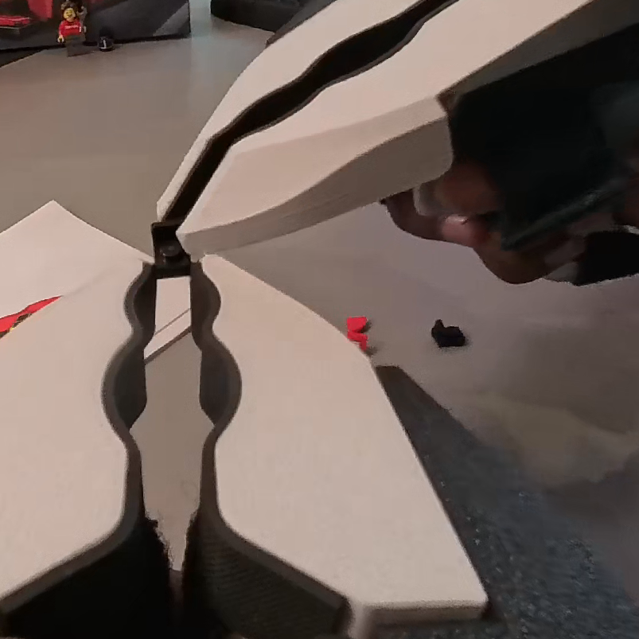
Measured from the camera, the closer of the spot at pixel column 561, row 601 and the spot at pixel column 250, row 261 is the spot at pixel column 561, row 601.
Seen from the camera, the spot at pixel column 637, row 143 lies at a depth of 16 cm.
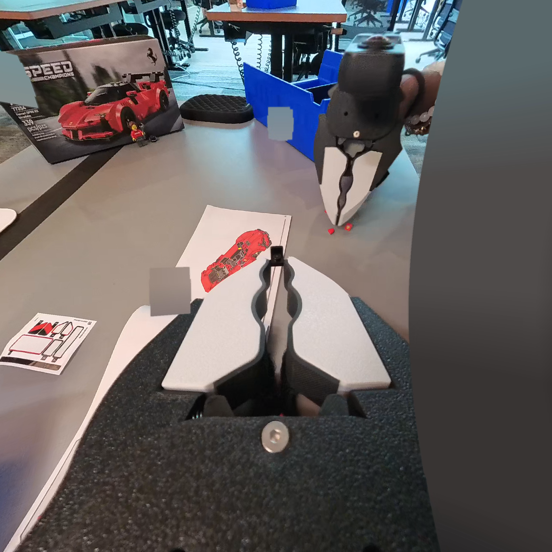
Measured from the camera, the closer of the spot at pixel column 76, row 164 and the spot at pixel column 266, row 217 is the spot at pixel column 266, row 217.
Seen from the camera, the spot at pixel column 122, row 344 lies at a depth of 20 cm.
